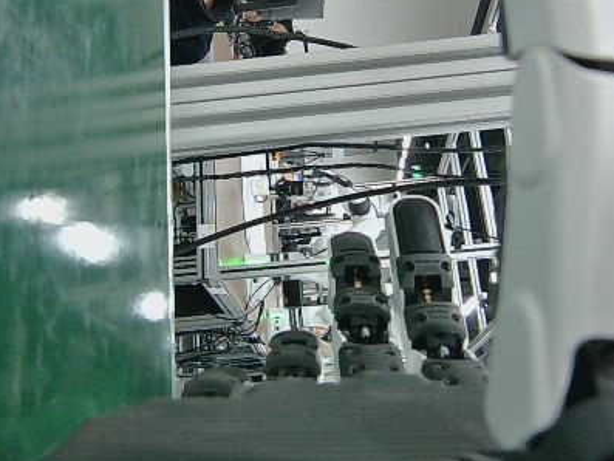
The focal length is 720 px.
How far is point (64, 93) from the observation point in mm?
192

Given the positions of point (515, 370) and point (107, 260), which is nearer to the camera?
point (515, 370)

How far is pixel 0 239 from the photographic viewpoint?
0.145m

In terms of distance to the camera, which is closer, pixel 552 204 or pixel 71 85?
pixel 552 204

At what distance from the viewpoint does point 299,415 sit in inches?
3.54

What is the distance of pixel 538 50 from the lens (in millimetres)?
73

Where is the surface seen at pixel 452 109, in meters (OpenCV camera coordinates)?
(0.093, -0.078, 0.457)

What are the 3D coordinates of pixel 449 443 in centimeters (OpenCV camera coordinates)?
(1.6, 2.4, 8.3)

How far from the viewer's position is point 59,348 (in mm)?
173

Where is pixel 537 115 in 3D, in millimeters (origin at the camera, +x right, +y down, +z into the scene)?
(23, -12, 72)

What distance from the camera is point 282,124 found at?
457 mm

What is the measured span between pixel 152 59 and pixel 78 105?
12.7cm

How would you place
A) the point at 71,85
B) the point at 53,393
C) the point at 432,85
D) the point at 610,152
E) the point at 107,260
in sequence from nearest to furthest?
the point at 610,152
the point at 53,393
the point at 71,85
the point at 107,260
the point at 432,85

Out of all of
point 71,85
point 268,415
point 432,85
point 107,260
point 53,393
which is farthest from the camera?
point 432,85

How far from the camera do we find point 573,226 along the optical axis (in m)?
0.068

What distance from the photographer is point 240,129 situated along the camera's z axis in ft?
1.499

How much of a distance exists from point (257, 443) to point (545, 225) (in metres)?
0.040

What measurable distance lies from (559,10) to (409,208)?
0.175 metres

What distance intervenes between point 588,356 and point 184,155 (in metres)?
0.412

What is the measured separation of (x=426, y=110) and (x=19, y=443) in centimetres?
35.8

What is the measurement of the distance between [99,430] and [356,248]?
0.157 meters

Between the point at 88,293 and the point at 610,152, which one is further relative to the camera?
the point at 88,293

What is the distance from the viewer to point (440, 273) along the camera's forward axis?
0.227 metres
